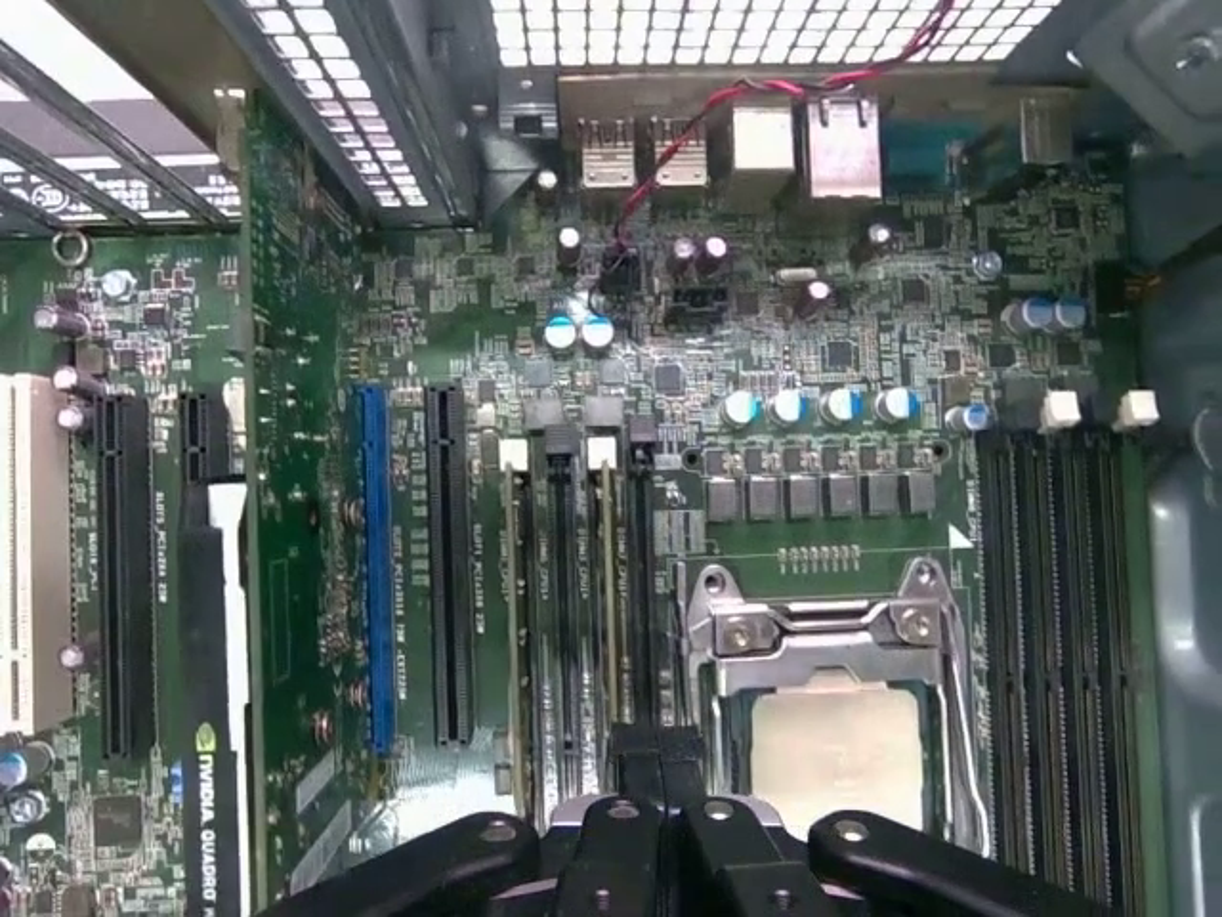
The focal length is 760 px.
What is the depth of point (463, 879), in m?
0.096
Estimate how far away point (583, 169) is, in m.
0.188
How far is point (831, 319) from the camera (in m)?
0.202
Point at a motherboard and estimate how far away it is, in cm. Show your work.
Location: (783, 482)
Endpoints: (69, 506), (1140, 504)
Span in pixels = sqrt((1140 - 69)^2 + (506 - 504)^2) = 1071 px
Real span: about 28.2 cm
Depth = focal length * real span / span in pixels = 760 * 28.2 / 1071 = 20.0 cm
